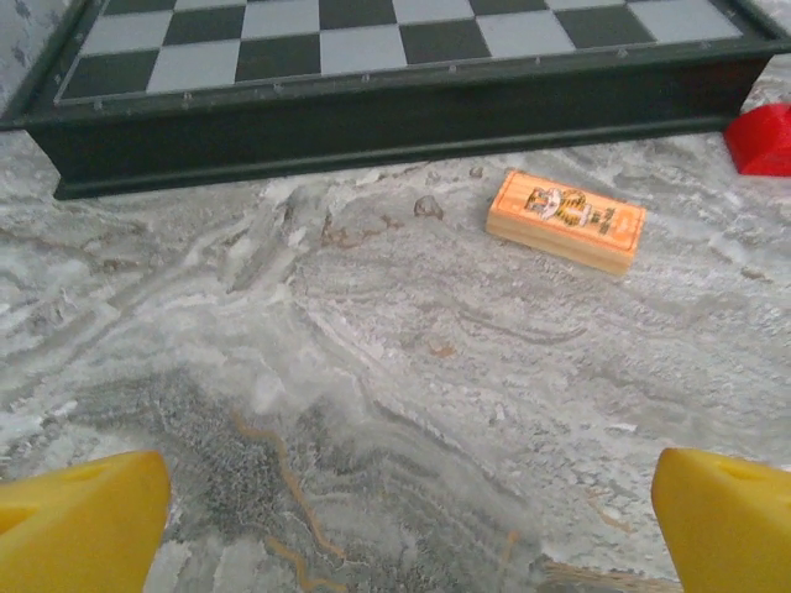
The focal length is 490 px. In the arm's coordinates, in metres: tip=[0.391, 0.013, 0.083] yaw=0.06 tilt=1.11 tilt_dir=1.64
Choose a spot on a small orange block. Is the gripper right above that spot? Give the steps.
Small orange block: at (566, 219)
Where the gripper would land: (413, 549)
Offset right in the image: about 0.065 m
Offset up in the image: about 0.118 m
Image right, in the arm's axes = (cos(yaw), sin(yaw)) = (cos(0.06), sin(0.06)) = (0.998, 0.060)
Image up, in the arm's axes = (-sin(yaw), cos(yaw)) = (-0.060, 0.998)
Move = offset right * image right + offset up * image up = 0.065 * (0.998, 0.060) + 0.118 * (-0.060, 0.998) = (0.058, 0.122) m
Goal = tip + move = (0.391, 0.013) + (0.058, 0.122) = (0.449, 0.135) m
Distance to move = sqrt(0.058^2 + 0.122^2) = 0.135 m
Lined up (within 0.02 m)? 0.135 >= 0.02, so no
